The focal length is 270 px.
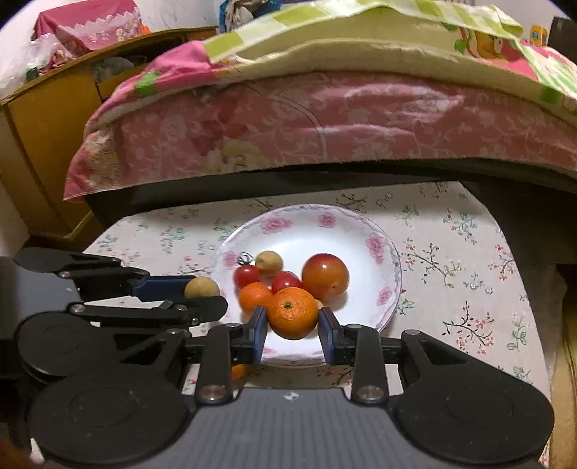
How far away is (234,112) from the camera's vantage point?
294 mm

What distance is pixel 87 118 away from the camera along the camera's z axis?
0.623 metres

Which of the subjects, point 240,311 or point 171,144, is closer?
point 240,311

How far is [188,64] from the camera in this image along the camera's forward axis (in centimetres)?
26.5

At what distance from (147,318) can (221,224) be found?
0.808 ft

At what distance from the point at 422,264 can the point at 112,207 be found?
0.510 meters

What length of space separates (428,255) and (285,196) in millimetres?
196

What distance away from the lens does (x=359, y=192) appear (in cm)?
32.2

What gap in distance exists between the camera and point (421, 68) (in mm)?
229

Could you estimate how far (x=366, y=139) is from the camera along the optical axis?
0.276 m

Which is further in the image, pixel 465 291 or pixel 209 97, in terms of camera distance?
pixel 209 97

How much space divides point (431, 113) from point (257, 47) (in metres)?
0.214

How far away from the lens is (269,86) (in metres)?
0.277

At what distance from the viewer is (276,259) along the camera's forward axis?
26.1 centimetres

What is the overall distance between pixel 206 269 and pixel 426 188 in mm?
283

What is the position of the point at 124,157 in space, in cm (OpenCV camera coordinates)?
(-27.4, -15.4, 36.3)

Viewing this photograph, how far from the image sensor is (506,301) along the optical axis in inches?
8.07

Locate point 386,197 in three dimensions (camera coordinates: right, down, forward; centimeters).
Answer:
(11.9, -6.6, 31.4)

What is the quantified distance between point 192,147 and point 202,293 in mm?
234

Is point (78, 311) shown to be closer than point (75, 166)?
Yes

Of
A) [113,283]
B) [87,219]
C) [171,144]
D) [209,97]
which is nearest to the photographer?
[113,283]

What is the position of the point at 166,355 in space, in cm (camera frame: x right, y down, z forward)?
(-3.7, 3.1, 7.0)

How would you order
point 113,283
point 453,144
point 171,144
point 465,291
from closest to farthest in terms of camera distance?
point 113,283, point 465,291, point 453,144, point 171,144
